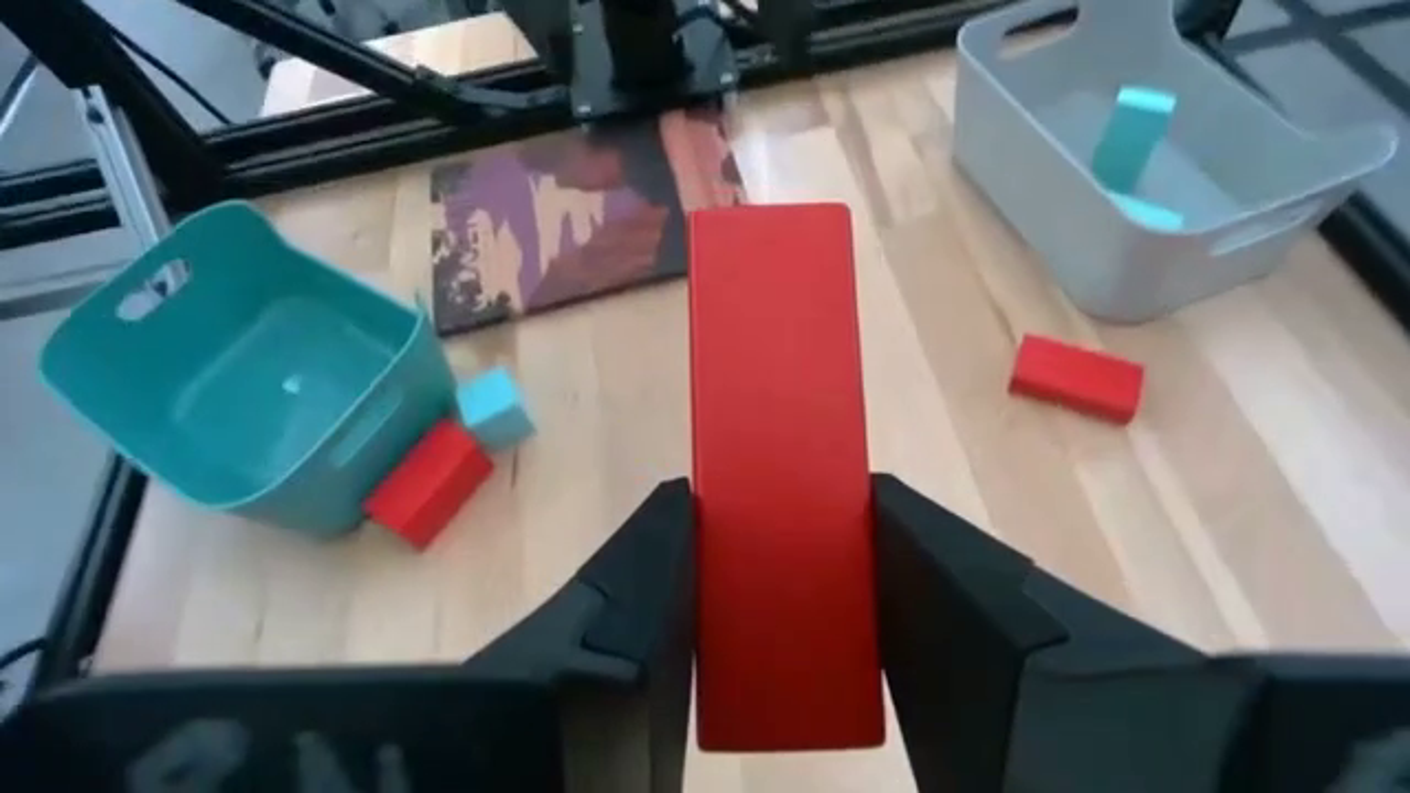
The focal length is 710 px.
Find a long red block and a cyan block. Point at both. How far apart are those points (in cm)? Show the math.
Long red block: pixel (1069, 375), depth ≈ 36.8 cm
Cyan block: pixel (492, 404), depth ≈ 38.7 cm
Gap in the image plane ≈ 30.5 cm
Depth gap = 38.7 - 36.8 = 1.9 cm
Straight-line distance = sqrt(gap in the image plane^2 + depth gap^2) = sqrt(30.5^2 + 1.9^2) = 30.6 cm
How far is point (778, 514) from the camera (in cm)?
9.6
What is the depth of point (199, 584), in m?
0.385
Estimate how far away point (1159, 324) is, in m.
0.393
